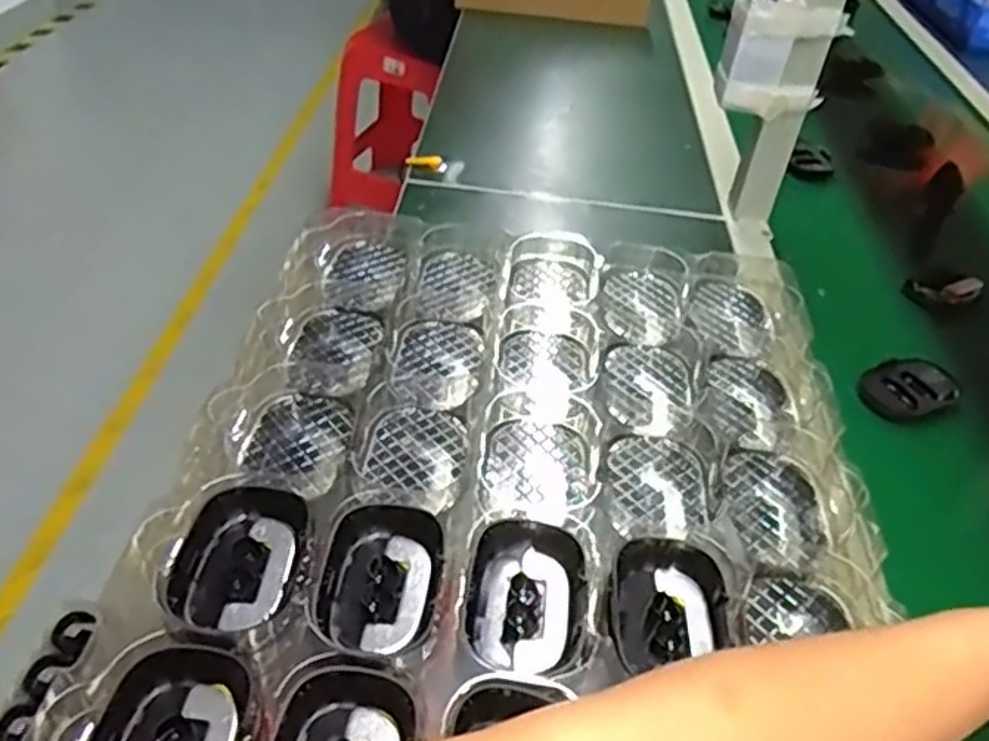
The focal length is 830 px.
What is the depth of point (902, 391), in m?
0.701
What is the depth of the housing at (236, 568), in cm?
42.8
